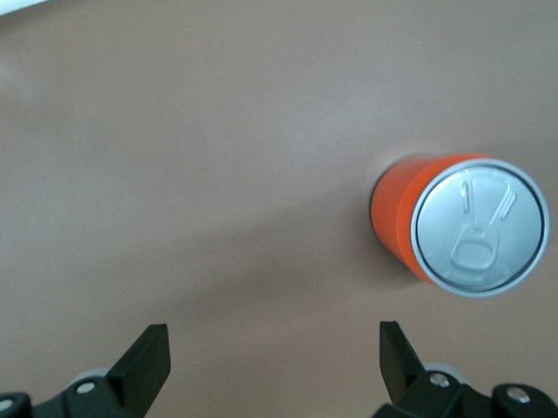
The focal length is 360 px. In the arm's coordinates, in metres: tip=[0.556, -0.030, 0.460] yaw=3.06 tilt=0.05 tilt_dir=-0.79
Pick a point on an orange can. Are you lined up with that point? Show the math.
Orange can: pixel (462, 225)
Spot straight below the gripper: (300, 210)
Error right in the image ≈ 0.195 m
Error up in the image ≈ 0.003 m
Image right, in the arm's axes = (cos(yaw), sin(yaw)) = (cos(3.06), sin(3.06)) = (-0.997, 0.082)
Image up, in the arm's axes = (-sin(yaw), cos(yaw)) = (-0.082, -0.997)
Move = error right × image right + error up × image up = 0.195 × (-0.997, 0.082) + 0.003 × (-0.082, -0.997) = (-0.195, 0.013) m
New position = tip + move = (0.556, -0.030) + (-0.195, 0.013) = (0.361, -0.017) m
Distance to move = √((-0.195)² + 0.013²) = 0.195 m
Lined up (within 0.02 m)? 0.195 ≥ 0.02, so no
